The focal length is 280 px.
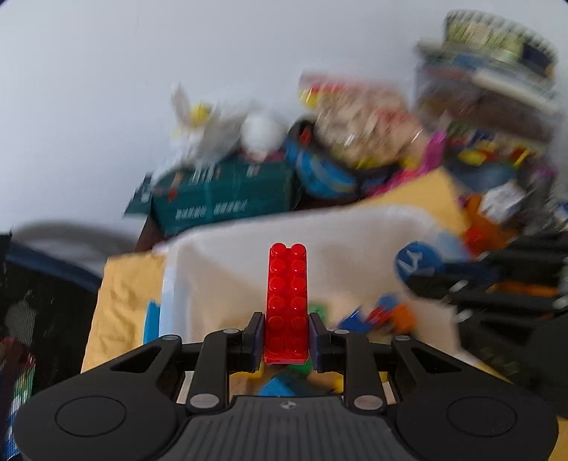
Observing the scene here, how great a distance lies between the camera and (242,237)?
0.256 meters

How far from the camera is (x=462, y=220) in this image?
40.3cm

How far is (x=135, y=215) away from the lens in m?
0.466

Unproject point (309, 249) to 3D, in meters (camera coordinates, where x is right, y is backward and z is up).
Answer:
(0.025, -0.281, -0.019)

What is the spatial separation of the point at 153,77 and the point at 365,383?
0.634m

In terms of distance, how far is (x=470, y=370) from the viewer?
60mm

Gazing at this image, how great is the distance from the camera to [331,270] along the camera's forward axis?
0.306m

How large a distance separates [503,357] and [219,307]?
277mm

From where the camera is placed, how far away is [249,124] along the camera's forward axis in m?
0.496

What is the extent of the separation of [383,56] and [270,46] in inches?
10.05

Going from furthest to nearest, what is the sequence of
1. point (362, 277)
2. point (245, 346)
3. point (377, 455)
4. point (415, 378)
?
point (362, 277) > point (245, 346) > point (415, 378) > point (377, 455)

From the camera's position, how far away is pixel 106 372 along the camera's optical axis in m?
0.060

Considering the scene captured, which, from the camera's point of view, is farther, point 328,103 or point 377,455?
point 328,103

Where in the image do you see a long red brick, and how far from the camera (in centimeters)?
[287,300], 14.1 centimeters

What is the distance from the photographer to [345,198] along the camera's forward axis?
20.14 inches

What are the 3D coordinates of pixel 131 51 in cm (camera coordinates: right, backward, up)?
(-31.8, -42.9, 39.0)

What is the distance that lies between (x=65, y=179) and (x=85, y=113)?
0.646 ft

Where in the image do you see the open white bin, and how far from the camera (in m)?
(226, 260), 0.267 m

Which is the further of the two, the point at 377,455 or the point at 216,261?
the point at 216,261
